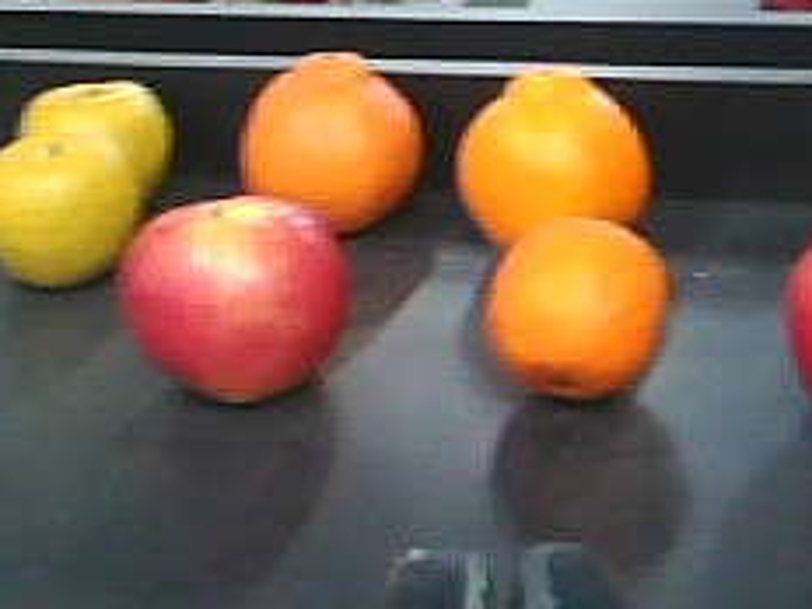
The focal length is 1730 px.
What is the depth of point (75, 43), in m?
1.158
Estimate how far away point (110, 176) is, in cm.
90.1
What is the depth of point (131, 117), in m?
0.969
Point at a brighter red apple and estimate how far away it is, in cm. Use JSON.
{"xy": [236, 281], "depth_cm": 73.0}
